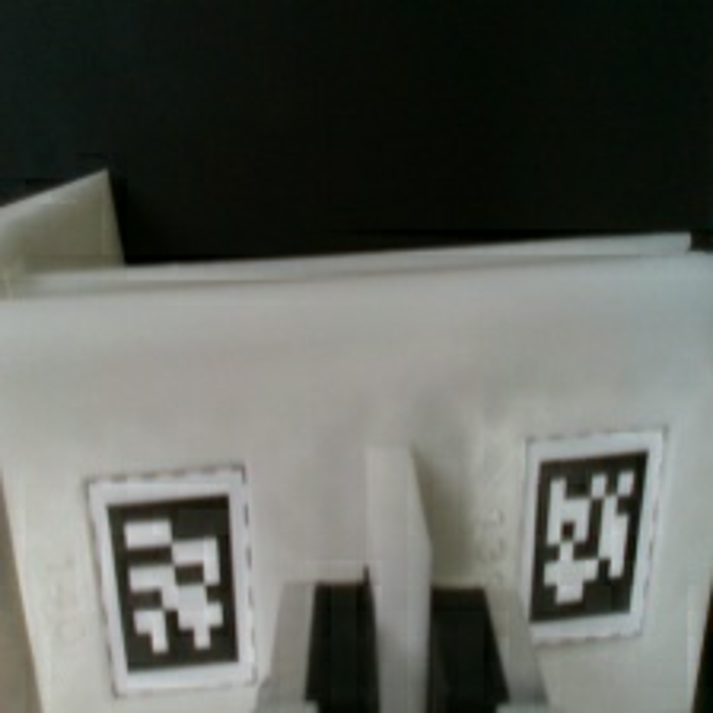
Is the spot at 30,68 more than 2 in from where the picture was taken? Write 1 for yes and 0 for no.

1

Is the spot at 214,628 more than 10 in from where the picture was taken? Write 1 for yes and 0 for no.

0

Is the spot at 183,647 more than 8 in from where the picture was taken? Write 1 for yes and 0 for no.

0

Is the spot at 132,437 more than 9.3 in from where the picture was taken? Write 1 for yes and 0 for no.

0

